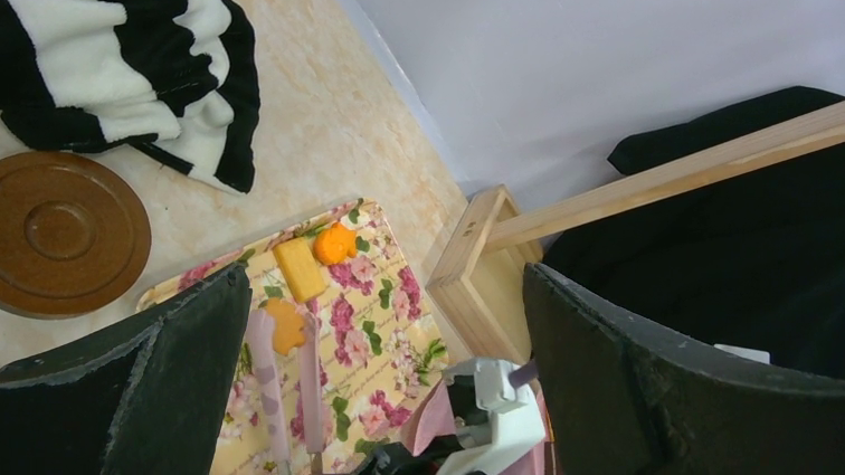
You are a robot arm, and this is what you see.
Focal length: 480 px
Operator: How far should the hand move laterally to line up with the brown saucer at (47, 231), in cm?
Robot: 21.1 to the left
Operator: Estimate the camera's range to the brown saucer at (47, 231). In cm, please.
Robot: 29.9
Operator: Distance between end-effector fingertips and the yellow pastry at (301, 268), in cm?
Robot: 29.5
